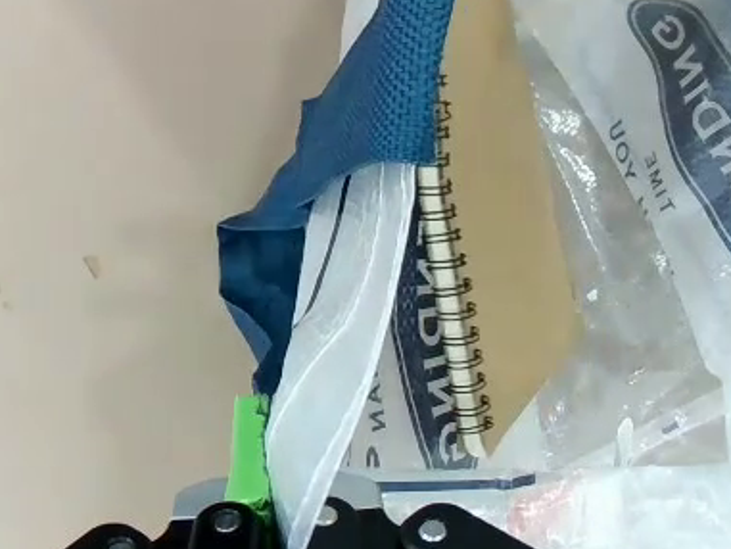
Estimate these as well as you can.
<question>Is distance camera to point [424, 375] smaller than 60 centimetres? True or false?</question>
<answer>true</answer>
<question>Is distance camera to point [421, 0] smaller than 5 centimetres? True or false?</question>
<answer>false</answer>
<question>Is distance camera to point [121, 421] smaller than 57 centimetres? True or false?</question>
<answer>true</answer>
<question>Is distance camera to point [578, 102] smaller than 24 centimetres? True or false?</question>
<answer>false</answer>
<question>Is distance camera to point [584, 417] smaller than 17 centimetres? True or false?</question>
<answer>false</answer>
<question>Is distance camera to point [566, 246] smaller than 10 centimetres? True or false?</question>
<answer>false</answer>
